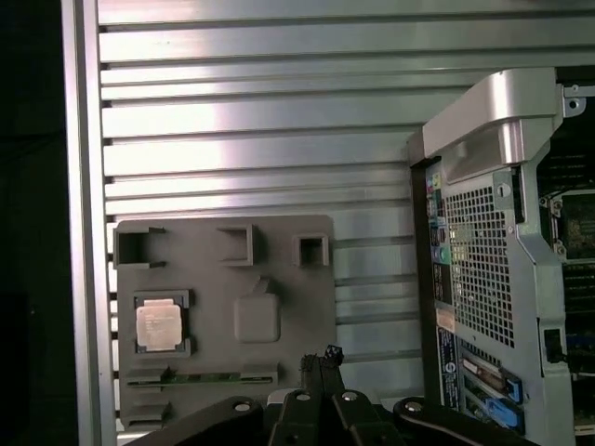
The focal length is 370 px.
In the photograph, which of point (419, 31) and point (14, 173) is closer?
point (419, 31)

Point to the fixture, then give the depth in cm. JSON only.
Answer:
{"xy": [279, 269], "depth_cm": 37.5}

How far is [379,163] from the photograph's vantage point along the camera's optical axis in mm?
388

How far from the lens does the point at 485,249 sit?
10.71 inches

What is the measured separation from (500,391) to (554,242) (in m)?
0.18

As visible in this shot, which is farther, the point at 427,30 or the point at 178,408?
the point at 427,30

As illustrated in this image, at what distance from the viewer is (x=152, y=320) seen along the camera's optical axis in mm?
354

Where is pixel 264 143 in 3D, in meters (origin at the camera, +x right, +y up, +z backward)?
(-0.033, 0.088, -0.384)

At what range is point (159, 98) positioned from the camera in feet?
1.26

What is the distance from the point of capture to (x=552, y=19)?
0.39m

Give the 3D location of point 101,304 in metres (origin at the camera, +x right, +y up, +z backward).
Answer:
(-0.199, -0.078, -0.374)

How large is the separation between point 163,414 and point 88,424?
0.09 metres

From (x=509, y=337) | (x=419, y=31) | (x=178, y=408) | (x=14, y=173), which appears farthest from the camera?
(x=14, y=173)

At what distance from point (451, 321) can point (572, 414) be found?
12.2 centimetres

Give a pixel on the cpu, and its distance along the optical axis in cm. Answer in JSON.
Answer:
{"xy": [161, 324], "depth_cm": 35.4}

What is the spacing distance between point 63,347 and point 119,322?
1.04 m

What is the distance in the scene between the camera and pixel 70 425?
3.857ft

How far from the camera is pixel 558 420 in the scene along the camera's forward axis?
0.706ft

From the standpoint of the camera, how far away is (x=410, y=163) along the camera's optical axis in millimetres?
371
